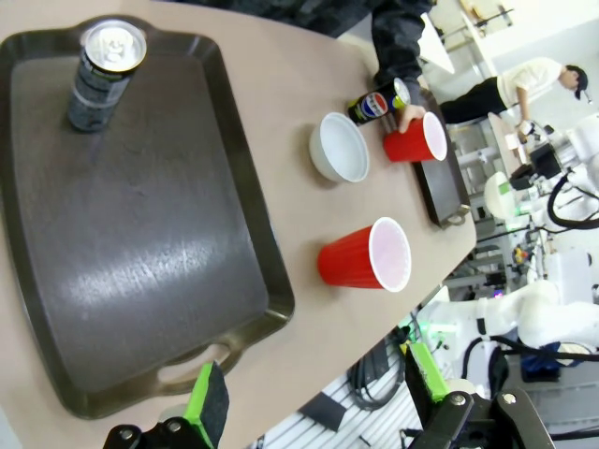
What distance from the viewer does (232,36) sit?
0.47 metres

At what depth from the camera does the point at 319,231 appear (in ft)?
1.75

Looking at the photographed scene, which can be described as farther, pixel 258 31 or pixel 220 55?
pixel 258 31

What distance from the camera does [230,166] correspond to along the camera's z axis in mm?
425

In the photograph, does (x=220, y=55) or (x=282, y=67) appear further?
(x=282, y=67)

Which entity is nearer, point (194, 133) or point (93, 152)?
point (93, 152)

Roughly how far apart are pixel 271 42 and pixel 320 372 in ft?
1.83

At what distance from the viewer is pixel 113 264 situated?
29.9 cm

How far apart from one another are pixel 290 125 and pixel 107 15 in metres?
0.33

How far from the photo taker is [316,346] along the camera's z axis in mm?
487

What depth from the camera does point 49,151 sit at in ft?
0.86

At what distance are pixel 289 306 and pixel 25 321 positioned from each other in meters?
0.30

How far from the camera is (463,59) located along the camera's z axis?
8.866ft

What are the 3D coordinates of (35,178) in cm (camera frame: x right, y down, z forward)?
(-23.9, -5.0, 24.9)

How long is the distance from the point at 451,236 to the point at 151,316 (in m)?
0.85

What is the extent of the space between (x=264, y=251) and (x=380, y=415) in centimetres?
70.7

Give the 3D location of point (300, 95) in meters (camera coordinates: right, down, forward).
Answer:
(0.016, -0.240, 0.568)

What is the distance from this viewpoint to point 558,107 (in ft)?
7.31

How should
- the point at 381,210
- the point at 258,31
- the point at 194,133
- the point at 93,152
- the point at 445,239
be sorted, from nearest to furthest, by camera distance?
1. the point at 93,152
2. the point at 194,133
3. the point at 258,31
4. the point at 381,210
5. the point at 445,239

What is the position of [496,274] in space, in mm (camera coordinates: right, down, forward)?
(1585, 331, 2295)

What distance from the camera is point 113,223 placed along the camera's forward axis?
1.001ft

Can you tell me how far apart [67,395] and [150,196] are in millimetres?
219

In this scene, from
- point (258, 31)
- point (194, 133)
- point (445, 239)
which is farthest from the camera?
point (445, 239)
